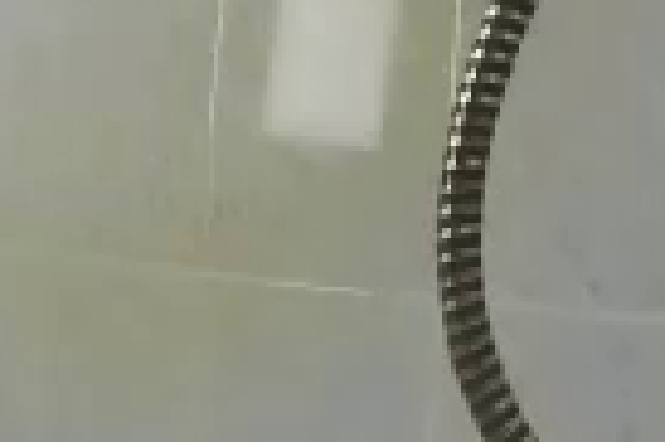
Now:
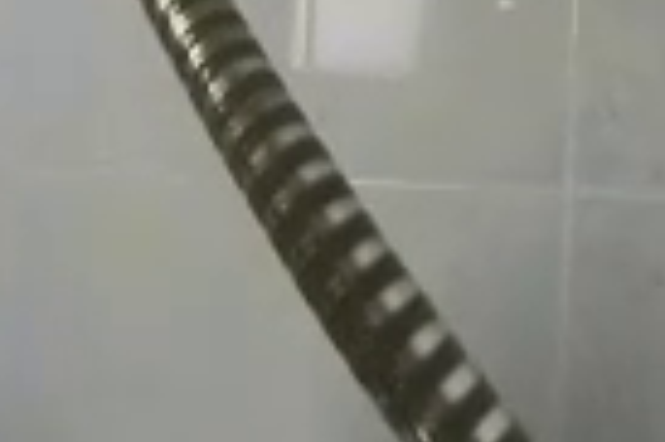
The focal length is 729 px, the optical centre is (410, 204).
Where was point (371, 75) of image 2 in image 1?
[266, 175]
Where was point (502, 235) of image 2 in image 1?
[388, 341]
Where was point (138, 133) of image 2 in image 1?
[80, 208]
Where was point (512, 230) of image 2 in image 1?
[387, 335]
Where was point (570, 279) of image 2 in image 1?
[439, 386]
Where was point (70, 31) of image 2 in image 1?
[10, 112]
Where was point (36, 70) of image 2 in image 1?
out of view
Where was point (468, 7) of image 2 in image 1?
[356, 113]
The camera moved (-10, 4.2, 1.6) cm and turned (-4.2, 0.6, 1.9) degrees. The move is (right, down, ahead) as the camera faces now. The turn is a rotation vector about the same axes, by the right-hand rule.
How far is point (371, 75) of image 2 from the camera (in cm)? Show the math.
In image 1: (266, 175)
Lens distortion: small
With the camera's turn undone = (266, 175) rotated by (4.2, -0.6, -1.9) degrees = (255, 126)
Shift in x = 255 - 371 = -116 px
Pixels from centre = 255 - 410 = -155 px
Depth = (focal length · move right - pixels from centre · move ahead) / shift = (729 · (-10) - (-155) · 1.6) / (-116) = (-7290 - (-248)) / (-116) = -7042 / (-116) = 60.7 cm
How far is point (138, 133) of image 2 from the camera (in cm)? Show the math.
In image 1: (80, 208)
Lens distortion: too large to triangulate
Estimated depth ≈ 70.8 cm
